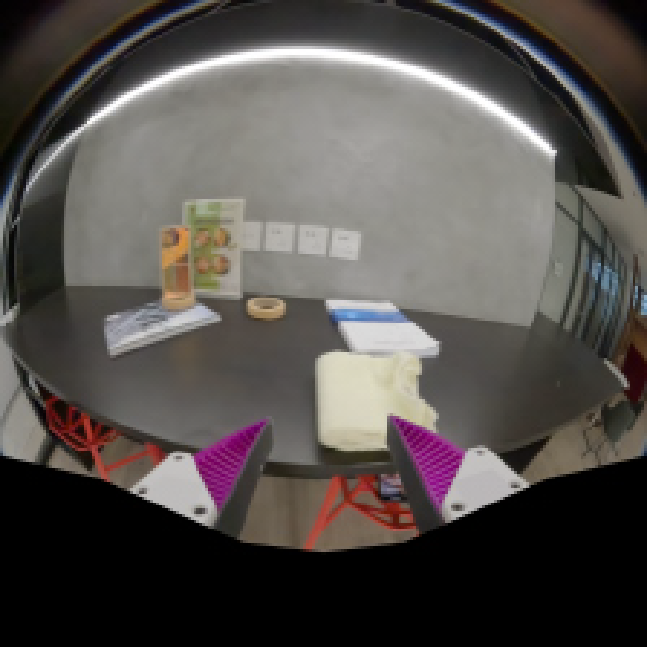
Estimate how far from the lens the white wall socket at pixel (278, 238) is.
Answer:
74.2 centimetres.
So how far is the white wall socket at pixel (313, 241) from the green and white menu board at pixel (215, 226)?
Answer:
30.6 centimetres.
